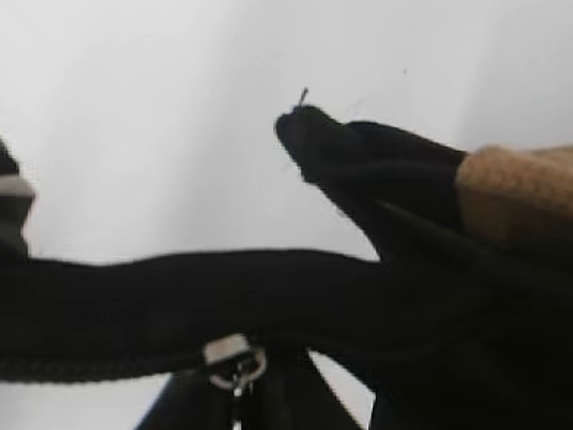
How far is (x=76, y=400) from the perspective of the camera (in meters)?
0.381

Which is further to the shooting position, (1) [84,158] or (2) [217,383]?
(1) [84,158]

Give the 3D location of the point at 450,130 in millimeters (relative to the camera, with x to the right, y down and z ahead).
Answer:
(73, -37, 325)

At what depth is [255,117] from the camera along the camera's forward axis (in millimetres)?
368

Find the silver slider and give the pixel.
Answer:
[233, 357]

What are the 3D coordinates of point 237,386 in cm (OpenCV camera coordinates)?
(-0.7, 2.4, 9.8)

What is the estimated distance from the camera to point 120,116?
0.407m

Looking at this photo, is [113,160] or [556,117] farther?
[113,160]

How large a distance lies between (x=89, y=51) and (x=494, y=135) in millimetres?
242

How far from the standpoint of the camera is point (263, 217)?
356 millimetres

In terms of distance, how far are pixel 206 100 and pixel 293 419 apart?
0.312 metres

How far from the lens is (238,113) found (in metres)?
0.373

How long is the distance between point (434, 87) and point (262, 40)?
0.097 metres

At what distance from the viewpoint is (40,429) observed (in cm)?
38.8

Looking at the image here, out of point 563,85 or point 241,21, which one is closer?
point 563,85

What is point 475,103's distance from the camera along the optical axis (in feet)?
1.057

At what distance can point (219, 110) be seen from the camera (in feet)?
1.241

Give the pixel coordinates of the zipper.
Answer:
(75,351)

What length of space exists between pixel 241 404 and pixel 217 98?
0.293m
